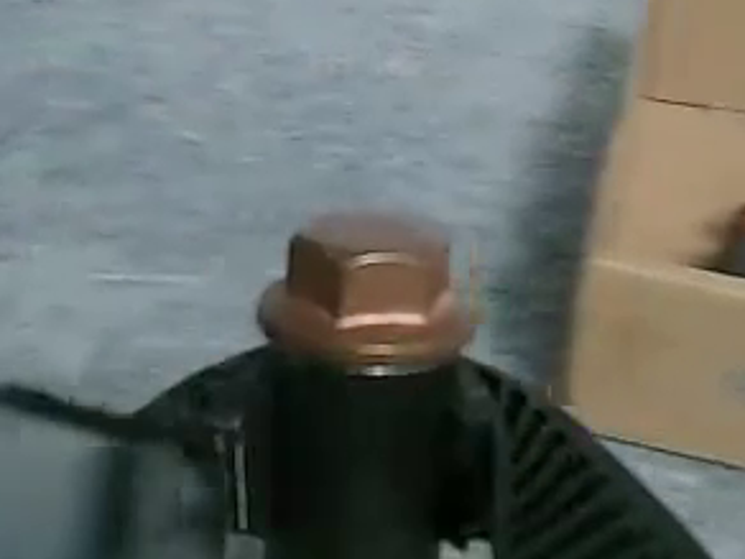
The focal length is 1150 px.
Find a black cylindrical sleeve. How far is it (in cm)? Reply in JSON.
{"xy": [355, 532], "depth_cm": 11.2}
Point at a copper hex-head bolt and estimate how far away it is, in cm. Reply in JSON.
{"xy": [366, 292], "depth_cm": 10.8}
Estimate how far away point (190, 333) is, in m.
0.290
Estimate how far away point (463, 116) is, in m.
0.371
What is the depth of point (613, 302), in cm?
23.8
